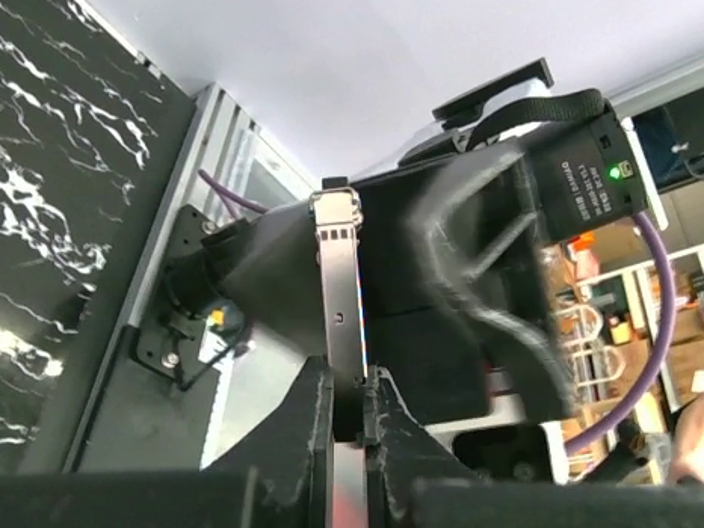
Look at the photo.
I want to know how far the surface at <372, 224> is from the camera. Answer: 21.2 centimeters.
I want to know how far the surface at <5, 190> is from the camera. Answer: 50.0 centimeters.
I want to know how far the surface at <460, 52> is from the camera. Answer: 74.3 centimeters.
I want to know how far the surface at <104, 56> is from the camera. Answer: 64.7 centimeters.
